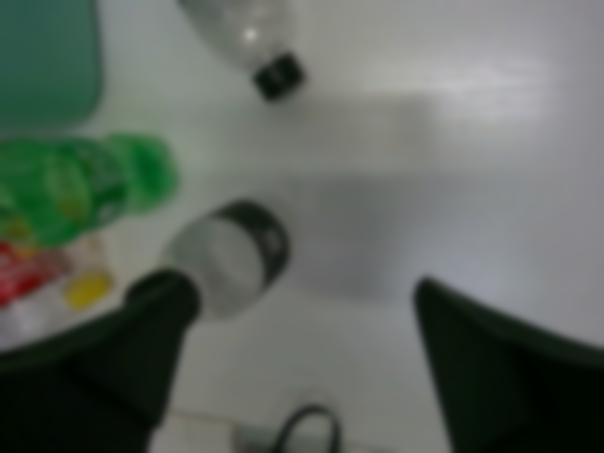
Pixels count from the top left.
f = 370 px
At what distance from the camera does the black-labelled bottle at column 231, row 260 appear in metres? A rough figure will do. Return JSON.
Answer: {"answer_m": 0.19}
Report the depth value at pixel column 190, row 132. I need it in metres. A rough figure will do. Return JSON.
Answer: {"answer_m": 0.28}
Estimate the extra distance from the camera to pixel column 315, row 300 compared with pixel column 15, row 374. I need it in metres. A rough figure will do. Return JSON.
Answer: {"answer_m": 0.24}
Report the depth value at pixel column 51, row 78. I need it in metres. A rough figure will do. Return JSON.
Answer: {"answer_m": 0.23}
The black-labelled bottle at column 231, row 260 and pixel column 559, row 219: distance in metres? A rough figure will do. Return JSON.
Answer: {"answer_m": 0.21}
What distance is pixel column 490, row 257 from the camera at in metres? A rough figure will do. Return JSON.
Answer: {"answer_m": 0.25}
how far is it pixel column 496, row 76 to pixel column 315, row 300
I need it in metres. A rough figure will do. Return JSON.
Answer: {"answer_m": 0.20}
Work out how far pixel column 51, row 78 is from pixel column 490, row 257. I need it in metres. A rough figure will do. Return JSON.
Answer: {"answer_m": 0.31}
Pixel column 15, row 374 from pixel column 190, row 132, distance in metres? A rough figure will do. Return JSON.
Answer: {"answer_m": 0.24}
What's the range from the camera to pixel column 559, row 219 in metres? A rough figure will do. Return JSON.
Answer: {"answer_m": 0.23}
